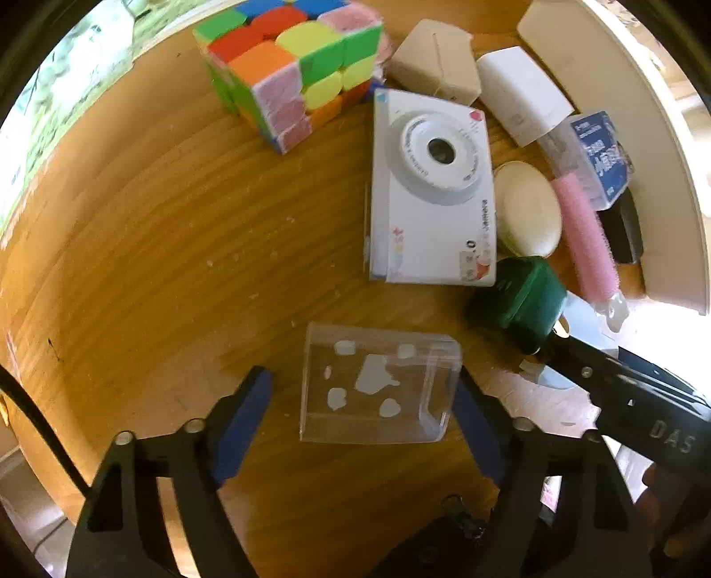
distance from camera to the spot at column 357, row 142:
11.4 cm.
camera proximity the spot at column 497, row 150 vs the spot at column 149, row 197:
The spot at column 149, row 197.
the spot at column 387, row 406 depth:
11.4 cm.
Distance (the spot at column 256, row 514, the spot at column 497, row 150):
26.0 cm.
